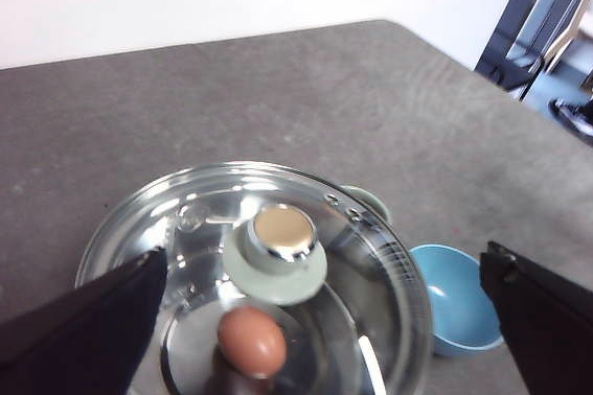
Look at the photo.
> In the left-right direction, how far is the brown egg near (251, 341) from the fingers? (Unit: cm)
5.6 to the left
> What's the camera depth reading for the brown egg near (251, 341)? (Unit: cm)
35.7
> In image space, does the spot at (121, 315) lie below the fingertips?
yes
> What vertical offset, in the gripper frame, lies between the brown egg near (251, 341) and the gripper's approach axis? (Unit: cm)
17.8 down
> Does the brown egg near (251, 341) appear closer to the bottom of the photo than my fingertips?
yes
